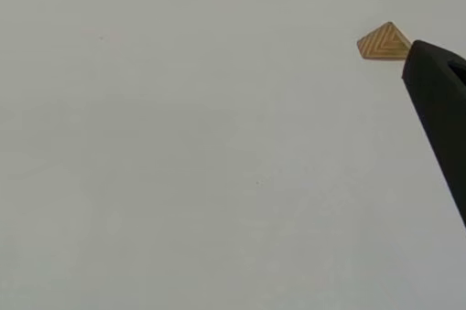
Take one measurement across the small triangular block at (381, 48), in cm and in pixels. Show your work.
True size ~ 3.7 cm
Edges: (366, 59), (403, 35)
Size in pixels = sqrt((403 - 366)**2 + (59 - 35)**2) = 44 px
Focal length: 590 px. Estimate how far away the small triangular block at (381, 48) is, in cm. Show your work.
Distance from the camera = focal length * true size / size in pixels = 590 * 3.7 / 44 = 49.6 cm
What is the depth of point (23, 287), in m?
0.353
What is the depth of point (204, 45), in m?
0.533
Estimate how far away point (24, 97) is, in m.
0.483
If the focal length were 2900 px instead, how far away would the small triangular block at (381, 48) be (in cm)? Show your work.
Distance from the camera = focal length * true size / size in pixels = 2900 * 3.7 / 44 = 243.9 cm
